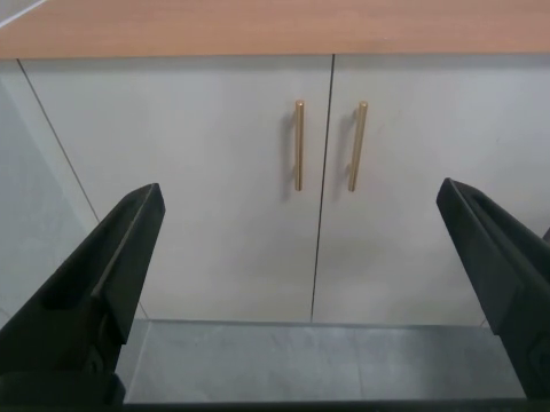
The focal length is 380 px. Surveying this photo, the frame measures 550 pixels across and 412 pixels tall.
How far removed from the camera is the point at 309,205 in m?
0.560

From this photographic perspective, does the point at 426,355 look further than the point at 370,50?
Yes

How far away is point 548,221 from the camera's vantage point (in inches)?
22.99

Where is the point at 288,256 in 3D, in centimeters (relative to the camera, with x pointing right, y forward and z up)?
(2.3, 64.5, -8.7)

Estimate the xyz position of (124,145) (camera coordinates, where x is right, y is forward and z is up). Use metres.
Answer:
(-0.198, 0.491, 0.079)

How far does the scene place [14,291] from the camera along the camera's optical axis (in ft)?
1.428

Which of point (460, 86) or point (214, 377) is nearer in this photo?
point (460, 86)

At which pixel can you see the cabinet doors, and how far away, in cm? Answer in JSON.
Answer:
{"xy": [252, 172], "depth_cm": 51.7}

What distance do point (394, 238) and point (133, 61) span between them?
0.458 meters

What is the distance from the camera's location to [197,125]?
0.468 metres

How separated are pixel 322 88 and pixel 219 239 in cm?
30.4

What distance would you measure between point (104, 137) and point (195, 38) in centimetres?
18.8

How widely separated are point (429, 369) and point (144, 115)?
0.805 metres

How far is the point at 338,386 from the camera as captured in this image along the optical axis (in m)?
0.823

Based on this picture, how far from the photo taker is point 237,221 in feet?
1.920

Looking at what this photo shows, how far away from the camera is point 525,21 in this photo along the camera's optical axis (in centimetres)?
41.6

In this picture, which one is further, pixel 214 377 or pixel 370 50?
pixel 214 377

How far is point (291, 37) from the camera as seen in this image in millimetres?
387
